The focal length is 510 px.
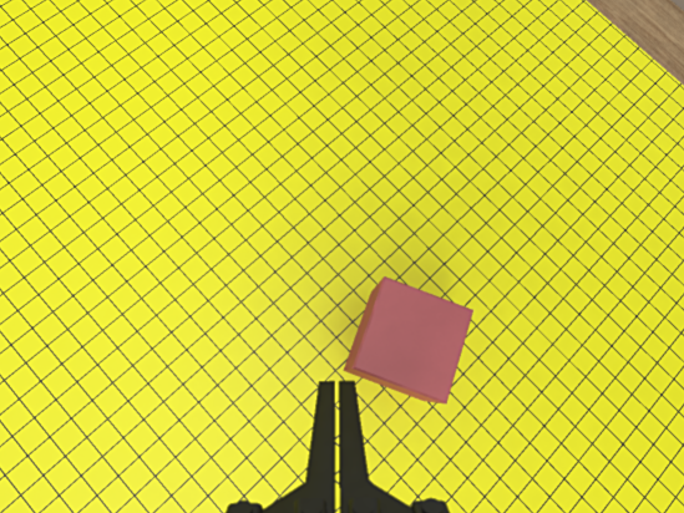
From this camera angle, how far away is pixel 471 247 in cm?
21.4

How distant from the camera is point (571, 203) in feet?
0.732

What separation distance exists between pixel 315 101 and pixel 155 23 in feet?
0.266

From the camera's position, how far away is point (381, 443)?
0.192 m

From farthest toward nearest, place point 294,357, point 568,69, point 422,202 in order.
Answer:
point 568,69
point 422,202
point 294,357

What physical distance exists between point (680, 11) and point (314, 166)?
1.736 metres

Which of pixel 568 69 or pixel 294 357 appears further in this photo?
pixel 568 69

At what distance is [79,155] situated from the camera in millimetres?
208

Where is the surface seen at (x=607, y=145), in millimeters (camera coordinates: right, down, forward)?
(123, -52, 232)

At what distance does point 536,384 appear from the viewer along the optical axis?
0.202m

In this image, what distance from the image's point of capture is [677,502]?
0.196 meters

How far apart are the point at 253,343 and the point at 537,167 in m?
0.146

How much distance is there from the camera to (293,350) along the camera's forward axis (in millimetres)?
197

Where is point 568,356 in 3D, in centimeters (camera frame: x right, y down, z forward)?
(9.2, 4.1, 20.6)

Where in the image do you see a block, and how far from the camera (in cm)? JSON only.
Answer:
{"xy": [409, 341], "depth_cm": 16.9}

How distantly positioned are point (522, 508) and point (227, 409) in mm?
116

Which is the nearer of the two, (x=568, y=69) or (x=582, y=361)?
(x=582, y=361)

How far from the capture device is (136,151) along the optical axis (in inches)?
8.29
